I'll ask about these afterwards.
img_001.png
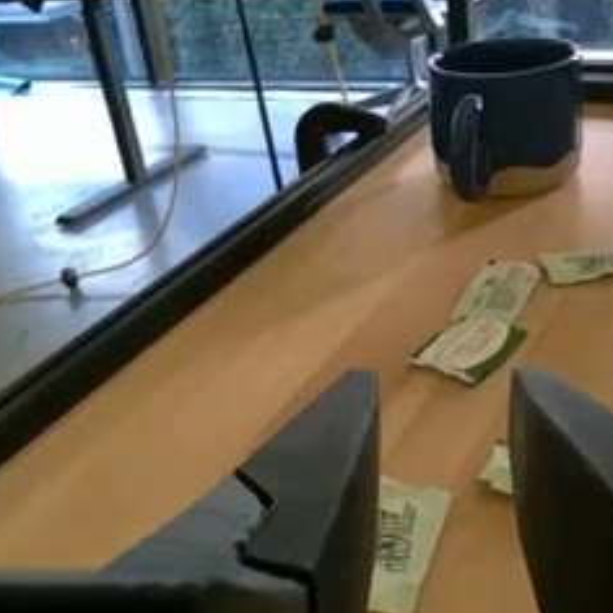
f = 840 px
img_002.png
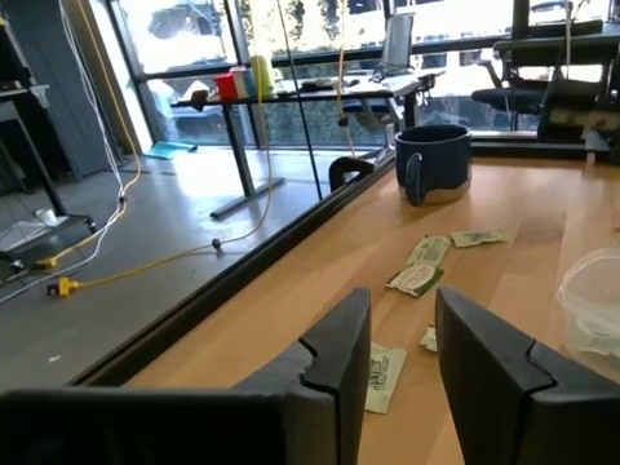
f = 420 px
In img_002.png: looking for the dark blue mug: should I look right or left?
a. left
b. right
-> b
